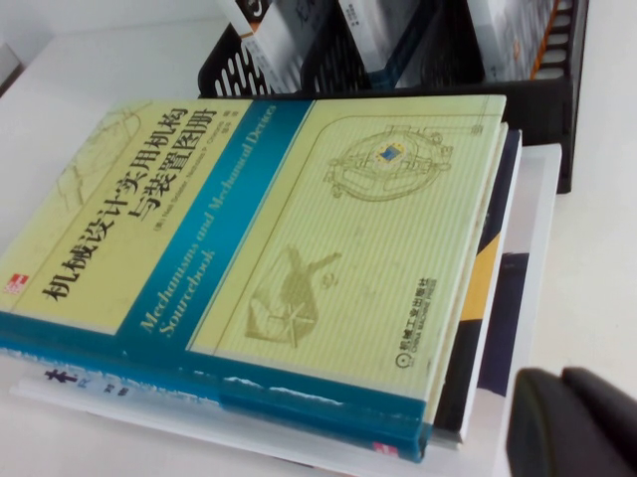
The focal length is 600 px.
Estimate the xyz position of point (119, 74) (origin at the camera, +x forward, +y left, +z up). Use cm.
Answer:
(62.3, 20.1, 18.2)

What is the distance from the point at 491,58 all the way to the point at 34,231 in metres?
0.31

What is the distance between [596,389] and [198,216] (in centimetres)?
24.7

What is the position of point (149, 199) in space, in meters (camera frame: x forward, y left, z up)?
(0.339, 0.093, 0.029)

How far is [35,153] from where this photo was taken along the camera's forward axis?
1.897ft

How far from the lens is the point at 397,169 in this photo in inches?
12.11

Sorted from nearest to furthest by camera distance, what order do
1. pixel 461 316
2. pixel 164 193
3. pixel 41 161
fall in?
pixel 461 316, pixel 164 193, pixel 41 161

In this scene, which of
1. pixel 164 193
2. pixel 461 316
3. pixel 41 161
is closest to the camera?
pixel 461 316

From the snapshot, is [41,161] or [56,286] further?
[41,161]

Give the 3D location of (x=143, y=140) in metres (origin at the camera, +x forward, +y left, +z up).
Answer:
(0.371, 0.106, 0.068)

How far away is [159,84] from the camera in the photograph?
0.59 metres

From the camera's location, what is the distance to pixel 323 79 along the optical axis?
1.380ft

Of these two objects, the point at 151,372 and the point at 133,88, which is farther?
the point at 133,88

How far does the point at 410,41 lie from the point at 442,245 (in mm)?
246

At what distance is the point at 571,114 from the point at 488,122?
65mm

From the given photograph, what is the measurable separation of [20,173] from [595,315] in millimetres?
497

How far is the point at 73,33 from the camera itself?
73.1 centimetres

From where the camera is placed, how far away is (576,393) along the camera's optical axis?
102mm

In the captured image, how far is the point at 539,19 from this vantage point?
471 millimetres

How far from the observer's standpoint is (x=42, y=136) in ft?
1.94

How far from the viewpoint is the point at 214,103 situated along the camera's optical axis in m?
0.37

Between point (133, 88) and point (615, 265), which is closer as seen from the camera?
point (615, 265)

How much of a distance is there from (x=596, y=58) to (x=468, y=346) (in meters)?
0.32
